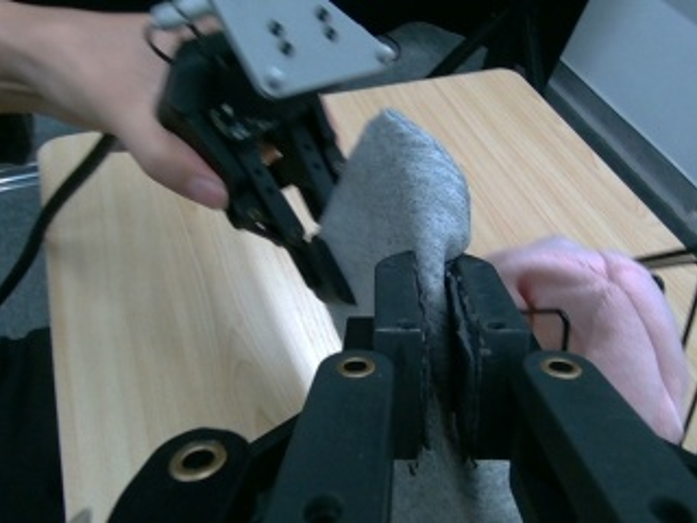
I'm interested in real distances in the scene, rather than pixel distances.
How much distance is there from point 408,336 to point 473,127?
0.55 m

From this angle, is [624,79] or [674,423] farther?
[624,79]

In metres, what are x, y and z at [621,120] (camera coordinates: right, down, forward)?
(0.902, -0.464, 1.478)

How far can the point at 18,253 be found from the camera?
45.54 inches

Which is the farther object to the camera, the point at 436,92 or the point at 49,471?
the point at 436,92

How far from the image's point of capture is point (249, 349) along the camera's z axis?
38.5cm

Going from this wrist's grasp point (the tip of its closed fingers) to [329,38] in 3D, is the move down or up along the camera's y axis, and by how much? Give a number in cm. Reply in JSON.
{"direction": "up", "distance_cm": 9.6}

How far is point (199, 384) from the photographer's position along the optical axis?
1.203 feet

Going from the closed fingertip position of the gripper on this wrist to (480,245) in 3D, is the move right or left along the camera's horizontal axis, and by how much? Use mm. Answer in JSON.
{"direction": "right", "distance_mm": 113}

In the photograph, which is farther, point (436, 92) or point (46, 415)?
point (436, 92)

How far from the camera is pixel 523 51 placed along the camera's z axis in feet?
4.70

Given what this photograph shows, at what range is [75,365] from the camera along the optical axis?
1.214 ft

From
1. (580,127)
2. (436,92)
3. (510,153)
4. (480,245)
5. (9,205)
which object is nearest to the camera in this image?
(480,245)

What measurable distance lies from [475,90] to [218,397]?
499 millimetres

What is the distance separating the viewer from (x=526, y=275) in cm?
22.6

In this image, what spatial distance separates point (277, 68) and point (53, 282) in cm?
33.0

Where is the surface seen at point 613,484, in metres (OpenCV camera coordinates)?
(0.026, 0.022, 0.045)

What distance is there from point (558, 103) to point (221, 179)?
1.72m

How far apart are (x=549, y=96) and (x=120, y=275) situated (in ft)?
5.48

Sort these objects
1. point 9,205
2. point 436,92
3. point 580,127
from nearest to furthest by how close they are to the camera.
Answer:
1. point 436,92
2. point 9,205
3. point 580,127

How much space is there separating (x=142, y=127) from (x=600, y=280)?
212mm

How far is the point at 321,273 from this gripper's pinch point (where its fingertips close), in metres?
0.13

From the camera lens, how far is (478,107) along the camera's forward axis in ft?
1.96

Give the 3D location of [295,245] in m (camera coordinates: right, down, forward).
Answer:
(-0.025, -0.008, 0.234)

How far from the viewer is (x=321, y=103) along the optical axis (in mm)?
238

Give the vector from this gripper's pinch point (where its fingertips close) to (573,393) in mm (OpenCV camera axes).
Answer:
(11, 11, -51)

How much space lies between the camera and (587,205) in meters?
0.51
